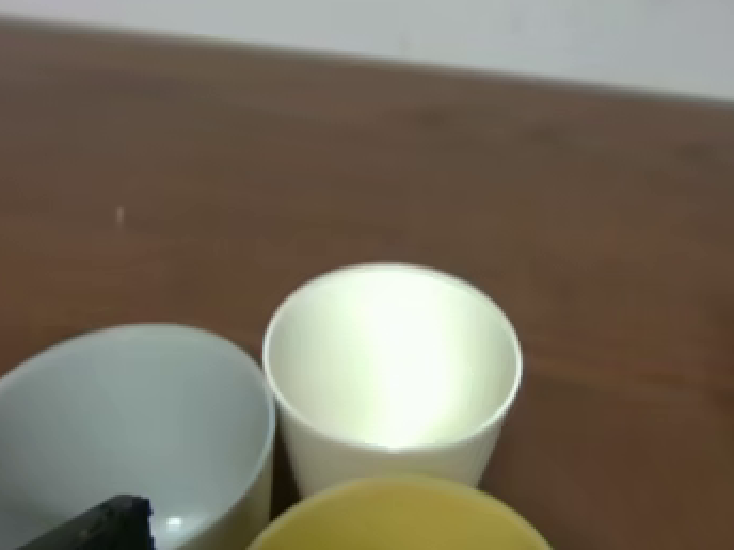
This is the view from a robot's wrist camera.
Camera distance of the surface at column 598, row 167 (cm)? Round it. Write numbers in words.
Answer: Forty-six centimetres.
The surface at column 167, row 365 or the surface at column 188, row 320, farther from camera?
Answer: The surface at column 188, row 320.
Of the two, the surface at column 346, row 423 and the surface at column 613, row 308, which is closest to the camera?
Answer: The surface at column 346, row 423.
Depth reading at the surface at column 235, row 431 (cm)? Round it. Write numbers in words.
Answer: Twenty-two centimetres.
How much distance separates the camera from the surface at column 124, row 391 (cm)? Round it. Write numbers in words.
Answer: Twenty-two centimetres.
